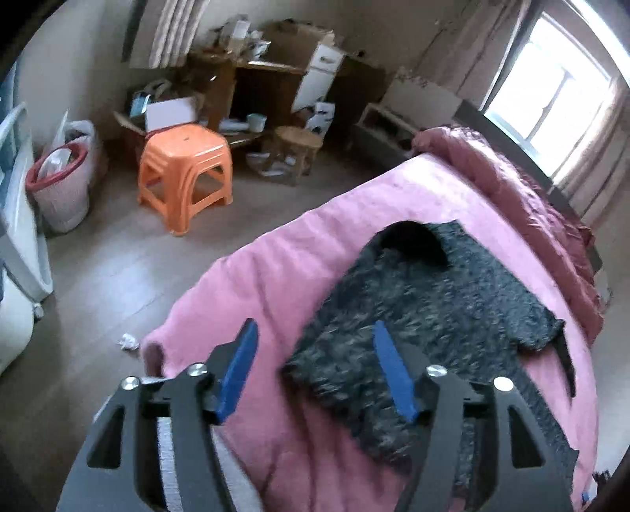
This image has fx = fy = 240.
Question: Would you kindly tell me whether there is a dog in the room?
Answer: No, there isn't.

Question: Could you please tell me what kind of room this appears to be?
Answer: A bedroom

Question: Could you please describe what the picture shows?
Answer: A dark, speckled garment lies on a pink-covered bed beneath two gripper jaws with blue tips, with an orange stool, a pinkish bin and a cluttered desk elsewhere in the room.

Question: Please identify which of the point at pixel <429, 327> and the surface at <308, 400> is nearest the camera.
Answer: the surface at <308, 400>

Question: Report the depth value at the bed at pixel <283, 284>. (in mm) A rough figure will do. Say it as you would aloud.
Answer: two hundred twenty-two millimetres

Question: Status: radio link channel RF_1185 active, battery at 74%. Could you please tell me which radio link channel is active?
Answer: The active radio link channel is RF_1185.

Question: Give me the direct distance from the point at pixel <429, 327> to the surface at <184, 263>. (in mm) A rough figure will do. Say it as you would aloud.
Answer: seven hundred thirty-one millimetres

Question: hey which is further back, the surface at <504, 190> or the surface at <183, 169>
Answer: the surface at <504, 190>

